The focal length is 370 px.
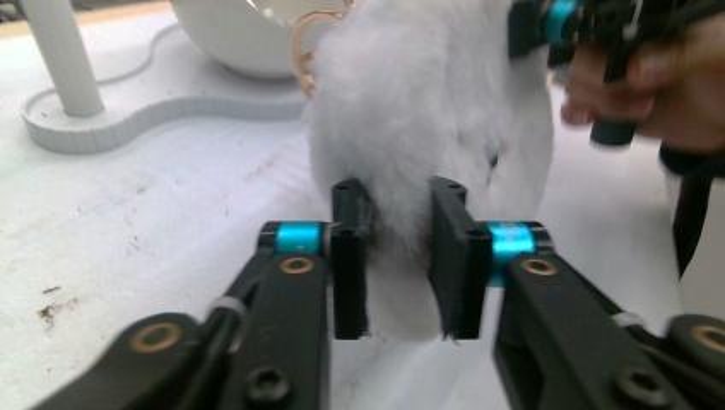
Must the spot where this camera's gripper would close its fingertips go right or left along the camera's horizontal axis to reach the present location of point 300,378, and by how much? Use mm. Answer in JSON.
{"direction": "left", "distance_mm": 18}

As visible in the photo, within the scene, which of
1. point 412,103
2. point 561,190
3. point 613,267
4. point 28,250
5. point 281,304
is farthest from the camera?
point 561,190

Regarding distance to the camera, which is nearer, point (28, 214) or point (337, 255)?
point (337, 255)

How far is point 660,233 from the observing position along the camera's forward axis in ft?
0.914

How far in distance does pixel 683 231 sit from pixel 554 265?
0.294m

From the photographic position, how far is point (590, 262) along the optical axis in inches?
9.38

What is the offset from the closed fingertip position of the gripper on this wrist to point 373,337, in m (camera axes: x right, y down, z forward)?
(-0.005, 0.054, 0.058)

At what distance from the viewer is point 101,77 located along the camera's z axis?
0.253 metres

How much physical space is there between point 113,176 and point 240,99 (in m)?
0.099

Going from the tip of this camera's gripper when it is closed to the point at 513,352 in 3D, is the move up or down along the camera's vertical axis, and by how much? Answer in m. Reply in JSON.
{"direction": "down", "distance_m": 0.022}

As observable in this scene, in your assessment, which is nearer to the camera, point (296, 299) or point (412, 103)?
point (296, 299)

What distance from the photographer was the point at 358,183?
0.348 feet

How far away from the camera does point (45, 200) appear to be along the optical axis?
187 mm

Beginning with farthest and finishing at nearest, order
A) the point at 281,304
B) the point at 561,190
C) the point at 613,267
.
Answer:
the point at 561,190 > the point at 613,267 > the point at 281,304

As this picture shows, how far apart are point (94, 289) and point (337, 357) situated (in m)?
0.109

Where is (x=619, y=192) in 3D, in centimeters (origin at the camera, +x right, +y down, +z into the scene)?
(21.6, -1.1, 31.0)

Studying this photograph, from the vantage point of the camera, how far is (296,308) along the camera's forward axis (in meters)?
0.061

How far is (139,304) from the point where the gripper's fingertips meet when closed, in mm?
121

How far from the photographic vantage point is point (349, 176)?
11.2cm

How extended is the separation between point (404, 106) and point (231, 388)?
0.080 metres

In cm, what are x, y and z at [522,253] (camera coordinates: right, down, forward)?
(3.4, 1.0, 7.8)

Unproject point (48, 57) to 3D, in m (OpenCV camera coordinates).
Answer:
(-0.169, -0.080, 0.198)

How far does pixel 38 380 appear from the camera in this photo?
132 millimetres

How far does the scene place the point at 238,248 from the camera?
19.1cm

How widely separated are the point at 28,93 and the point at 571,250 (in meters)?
0.376

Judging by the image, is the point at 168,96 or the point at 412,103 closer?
the point at 412,103
